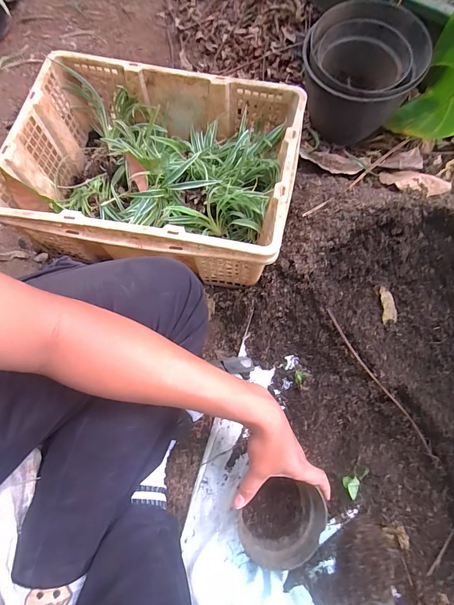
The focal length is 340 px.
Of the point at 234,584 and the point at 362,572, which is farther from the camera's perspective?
the point at 234,584

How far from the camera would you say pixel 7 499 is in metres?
0.423

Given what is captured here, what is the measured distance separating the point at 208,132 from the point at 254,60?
1.167ft

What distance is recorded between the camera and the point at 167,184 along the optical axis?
62.1cm

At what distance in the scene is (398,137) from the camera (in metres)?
0.787

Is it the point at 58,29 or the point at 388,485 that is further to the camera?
the point at 58,29

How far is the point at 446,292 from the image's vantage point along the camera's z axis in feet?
1.866

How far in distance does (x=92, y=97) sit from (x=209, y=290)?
455 millimetres

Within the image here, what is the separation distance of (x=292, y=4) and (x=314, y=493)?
104.3 cm

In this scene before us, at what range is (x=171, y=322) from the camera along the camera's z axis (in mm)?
421

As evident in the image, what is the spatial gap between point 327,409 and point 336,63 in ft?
2.346

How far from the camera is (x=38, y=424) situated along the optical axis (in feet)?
1.244

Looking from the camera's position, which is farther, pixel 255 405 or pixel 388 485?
pixel 388 485

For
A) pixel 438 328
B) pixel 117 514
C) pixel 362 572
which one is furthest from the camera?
pixel 438 328

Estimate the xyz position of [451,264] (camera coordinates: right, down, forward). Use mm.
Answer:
(373, -62, 566)

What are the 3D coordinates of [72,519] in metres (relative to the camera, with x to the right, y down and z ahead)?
(-0.181, 0.254, 0.385)

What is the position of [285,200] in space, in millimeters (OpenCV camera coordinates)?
(90, -156, 532)

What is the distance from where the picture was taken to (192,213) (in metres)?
0.616

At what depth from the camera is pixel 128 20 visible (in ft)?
3.110

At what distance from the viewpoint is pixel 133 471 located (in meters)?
0.430

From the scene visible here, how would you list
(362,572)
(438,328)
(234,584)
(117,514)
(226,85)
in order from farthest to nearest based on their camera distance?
(226,85) → (438,328) → (234,584) → (117,514) → (362,572)

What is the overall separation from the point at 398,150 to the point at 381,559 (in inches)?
30.71

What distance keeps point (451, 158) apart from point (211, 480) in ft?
2.752
